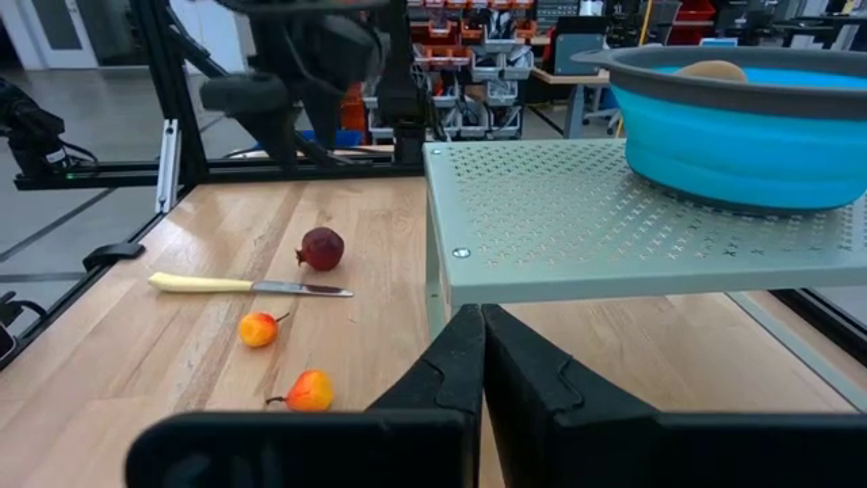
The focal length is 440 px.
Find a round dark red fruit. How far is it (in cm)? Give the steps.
Location: (320, 252)
Endpoints: (313, 268), (330, 229)
Size in pixels = √((330 - 313)² + (268 - 229)²) = 43 px
True size ≈ 4.7 cm
Depth = focal length × true size / size in pixels = 440 × 4.7 / 43 = 48.1 cm
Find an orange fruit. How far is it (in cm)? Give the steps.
Location: (258, 326)
Endpoints: (239, 330), (277, 330)
Size in pixels = 277 - 239 = 38 px
True size ≈ 3.2 cm
Depth = focal length × true size / size in pixels = 440 × 3.2 / 38 = 37.1 cm
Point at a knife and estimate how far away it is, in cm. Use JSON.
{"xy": [167, 282], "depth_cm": 45.3}
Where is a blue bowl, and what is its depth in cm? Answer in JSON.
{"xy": [753, 144], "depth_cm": 22.9}
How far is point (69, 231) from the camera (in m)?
2.33
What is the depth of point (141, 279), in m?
0.48
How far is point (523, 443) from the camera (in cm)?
6.9
